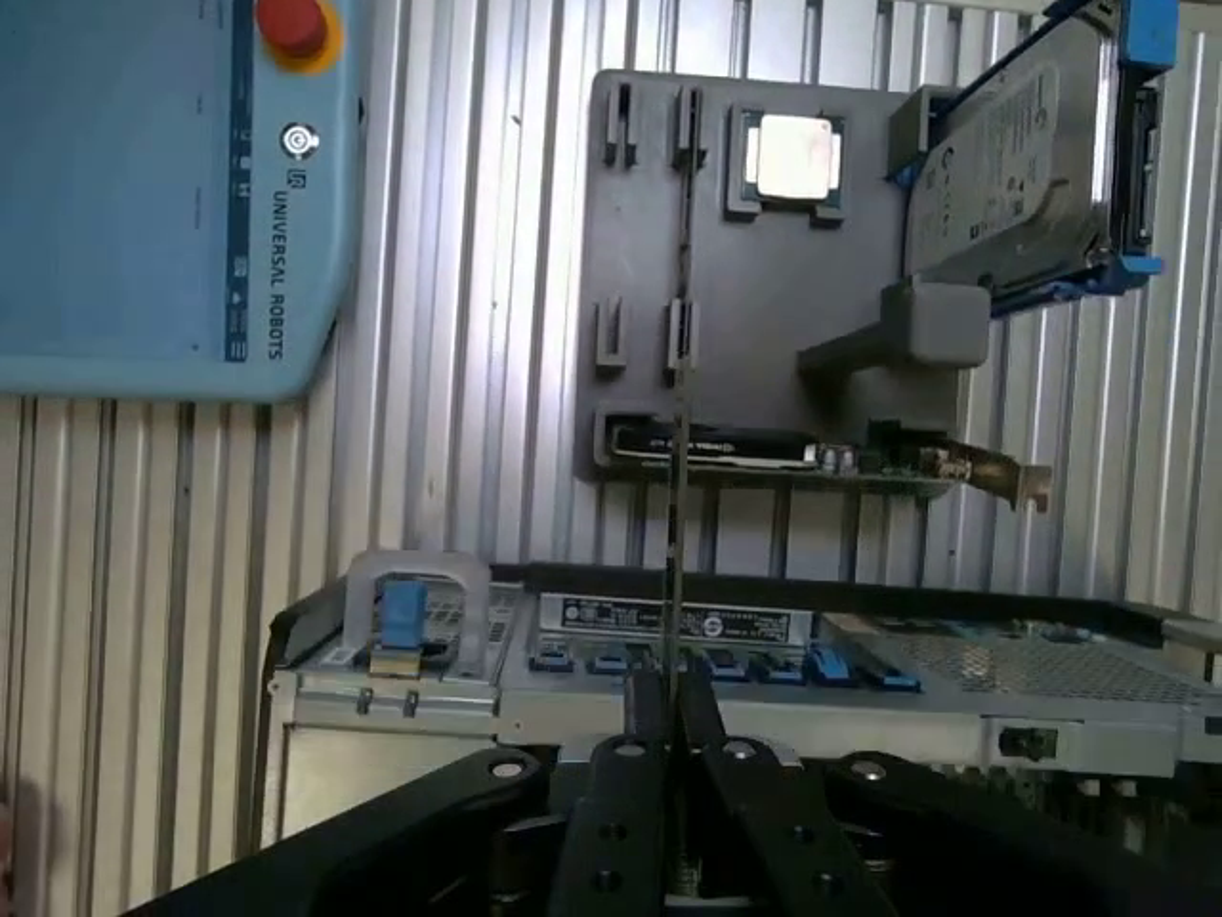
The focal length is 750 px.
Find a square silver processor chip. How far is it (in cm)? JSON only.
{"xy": [791, 163], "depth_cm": 38.7}
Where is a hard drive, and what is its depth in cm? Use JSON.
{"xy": [1033, 190], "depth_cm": 29.5}
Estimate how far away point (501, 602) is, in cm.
35.5
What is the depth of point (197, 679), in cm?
39.4
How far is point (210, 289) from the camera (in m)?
0.359
